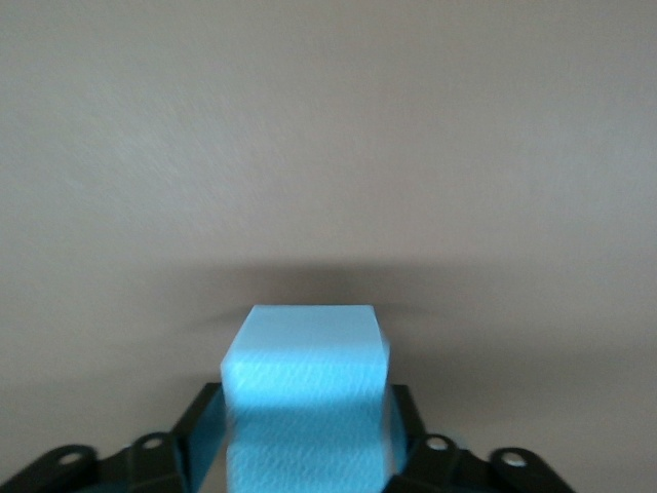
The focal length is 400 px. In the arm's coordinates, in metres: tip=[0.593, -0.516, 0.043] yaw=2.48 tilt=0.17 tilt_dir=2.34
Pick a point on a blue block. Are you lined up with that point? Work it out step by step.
Blue block: at (305, 361)
Going straight down, the gripper lands at: (306, 401)
Error right in the image ~ -0.001 m
Error up in the image ~ 0.023 m
Image right, in the arm's axes = (cos(yaw), sin(yaw)) = (cos(2.48), sin(2.48)) = (-0.789, 0.614)
Image up, in the arm's axes = (-sin(yaw), cos(yaw)) = (-0.614, -0.789)
Move = error right * image right + error up * image up = -0.001 * (-0.789, 0.614) + 0.023 * (-0.614, -0.789) = (-0.013, -0.019) m
New position = tip + move = (0.593, -0.516) + (-0.013, -0.019) = (0.580, -0.535) m
Distance to move = sqrt((-0.013)**2 + (-0.019)**2) = 0.023 m
Lined up (within 0.02 m)? 0.023 >= 0.02, so no
